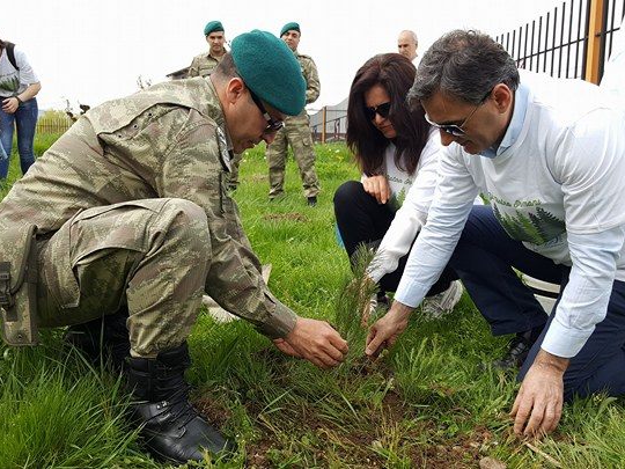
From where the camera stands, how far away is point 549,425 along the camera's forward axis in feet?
6.17

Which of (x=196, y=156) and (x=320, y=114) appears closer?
(x=196, y=156)

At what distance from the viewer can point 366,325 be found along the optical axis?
2.31 meters

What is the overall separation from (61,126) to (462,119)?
63.8 feet

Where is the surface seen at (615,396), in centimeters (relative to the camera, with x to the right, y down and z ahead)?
(102, 54, 214)

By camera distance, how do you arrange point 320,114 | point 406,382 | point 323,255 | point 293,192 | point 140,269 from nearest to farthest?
point 140,269
point 406,382
point 323,255
point 293,192
point 320,114

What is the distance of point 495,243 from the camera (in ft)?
8.46

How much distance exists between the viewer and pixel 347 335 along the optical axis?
7.13ft

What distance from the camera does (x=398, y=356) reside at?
7.72ft

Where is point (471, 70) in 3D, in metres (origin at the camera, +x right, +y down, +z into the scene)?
(0.44, -0.45, 1.76)

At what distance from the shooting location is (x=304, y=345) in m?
1.98

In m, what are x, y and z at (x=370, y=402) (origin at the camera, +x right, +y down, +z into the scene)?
(0.19, 0.54, 2.07)

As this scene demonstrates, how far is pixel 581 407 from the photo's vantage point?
81.5 inches

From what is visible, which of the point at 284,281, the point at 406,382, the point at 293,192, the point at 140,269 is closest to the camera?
the point at 140,269

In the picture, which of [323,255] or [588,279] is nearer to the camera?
[588,279]

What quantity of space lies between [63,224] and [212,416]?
2.35ft

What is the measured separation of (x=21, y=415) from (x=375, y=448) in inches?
36.9

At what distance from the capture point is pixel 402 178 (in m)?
3.17

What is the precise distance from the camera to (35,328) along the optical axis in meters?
1.83

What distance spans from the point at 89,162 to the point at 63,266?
326 millimetres

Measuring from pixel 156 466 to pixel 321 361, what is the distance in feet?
1.84

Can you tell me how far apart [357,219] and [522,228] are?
1186 mm
